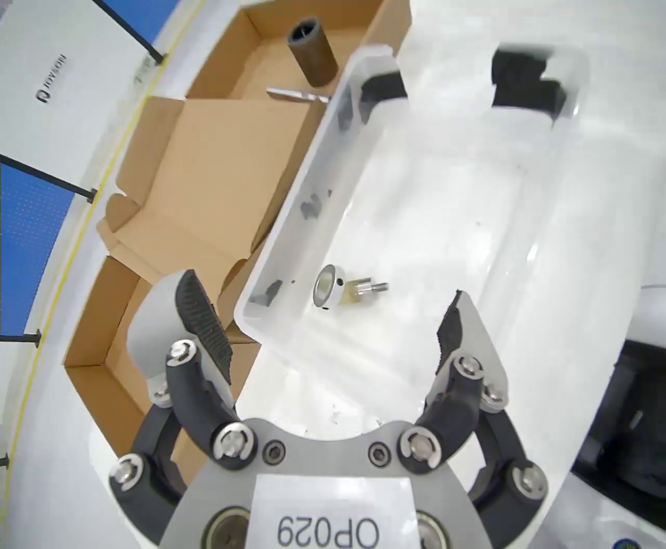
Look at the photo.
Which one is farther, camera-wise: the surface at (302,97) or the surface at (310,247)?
surface at (302,97)
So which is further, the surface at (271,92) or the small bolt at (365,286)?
surface at (271,92)
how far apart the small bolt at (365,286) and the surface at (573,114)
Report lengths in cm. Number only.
28
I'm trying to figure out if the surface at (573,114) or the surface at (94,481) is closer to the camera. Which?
surface at (573,114)
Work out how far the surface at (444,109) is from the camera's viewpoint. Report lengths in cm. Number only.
29
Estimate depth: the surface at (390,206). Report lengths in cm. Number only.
29
